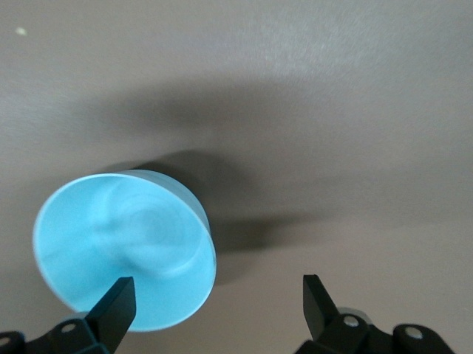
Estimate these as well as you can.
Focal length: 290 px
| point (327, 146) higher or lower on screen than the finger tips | higher |
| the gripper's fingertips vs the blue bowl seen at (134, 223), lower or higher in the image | lower |
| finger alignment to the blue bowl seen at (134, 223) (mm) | left: 71, up: 17 |
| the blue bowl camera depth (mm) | 226 |
